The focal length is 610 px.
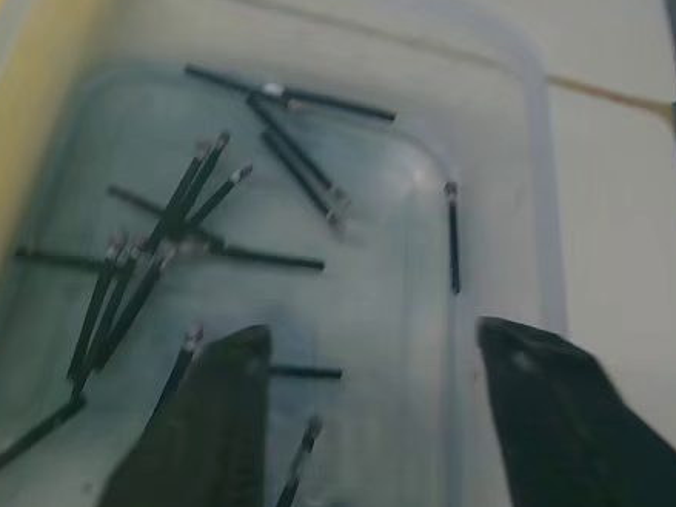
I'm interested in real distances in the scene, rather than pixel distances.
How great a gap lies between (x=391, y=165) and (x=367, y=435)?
0.296 feet

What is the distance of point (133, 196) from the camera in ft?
0.585

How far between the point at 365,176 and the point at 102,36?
3.84 inches

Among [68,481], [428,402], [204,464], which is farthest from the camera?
[428,402]

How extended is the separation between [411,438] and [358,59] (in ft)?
0.404

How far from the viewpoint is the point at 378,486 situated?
0.547 feet

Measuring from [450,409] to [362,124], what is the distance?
0.100 metres

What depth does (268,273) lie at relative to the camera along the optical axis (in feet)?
0.600

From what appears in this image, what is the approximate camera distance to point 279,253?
7.35 inches

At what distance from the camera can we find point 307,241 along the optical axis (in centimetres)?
19.1

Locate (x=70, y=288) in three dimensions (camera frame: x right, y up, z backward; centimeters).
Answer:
(-7.3, -1.0, -16.5)

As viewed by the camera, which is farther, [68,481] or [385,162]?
[385,162]

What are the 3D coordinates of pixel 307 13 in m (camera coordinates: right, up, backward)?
(-0.010, 0.076, -0.197)

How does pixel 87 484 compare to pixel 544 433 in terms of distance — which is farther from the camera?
pixel 87 484

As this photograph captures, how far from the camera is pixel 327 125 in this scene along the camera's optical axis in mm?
209

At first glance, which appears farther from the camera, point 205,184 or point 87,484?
point 205,184

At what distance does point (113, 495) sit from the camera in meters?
0.062

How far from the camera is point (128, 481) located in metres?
0.063

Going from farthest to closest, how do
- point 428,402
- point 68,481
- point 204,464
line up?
point 428,402, point 68,481, point 204,464

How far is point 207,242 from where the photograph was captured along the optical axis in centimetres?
18.1

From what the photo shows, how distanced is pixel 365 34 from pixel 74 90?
0.094 metres

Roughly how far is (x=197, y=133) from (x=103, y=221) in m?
0.042

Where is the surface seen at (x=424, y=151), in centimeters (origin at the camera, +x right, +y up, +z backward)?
(3.0, 3.5, -21.4)
